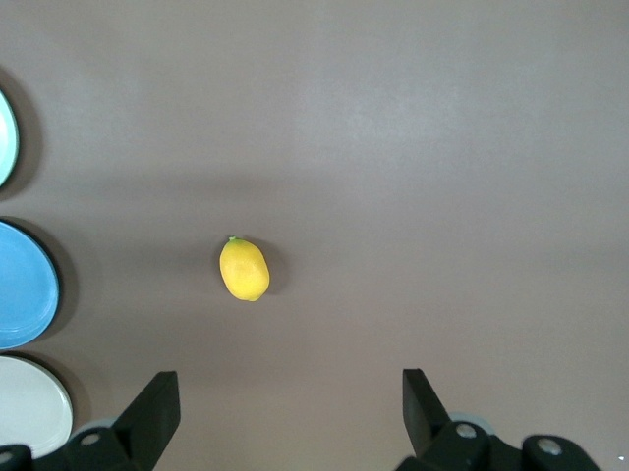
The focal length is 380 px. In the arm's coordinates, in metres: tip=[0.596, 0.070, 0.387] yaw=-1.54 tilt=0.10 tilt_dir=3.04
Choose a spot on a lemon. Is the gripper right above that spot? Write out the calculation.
Lemon: pixel (243, 264)
Spot straight below the gripper: (310, 220)
Gap right in the image: about -0.088 m
Gap up in the image: about -0.048 m
Image right, in the arm's axes = (cos(yaw), sin(yaw)) = (cos(-1.54), sin(-1.54)) = (0.031, -1.000)
Image up, in the arm's axes = (-sin(yaw), cos(yaw)) = (1.000, 0.031)
Move = gap right * image right + gap up * image up = -0.088 * (0.031, -1.000) + (-0.048) * (1.000, 0.031) = (-0.051, 0.087) m
Target = tip + move = (0.596, 0.070) + (-0.051, 0.087) = (0.545, 0.157) m
Distance to move = sqrt((-0.051)^2 + 0.087^2) = 0.101 m
Lined up (within 0.02 m)? 0.101 >= 0.02, so no
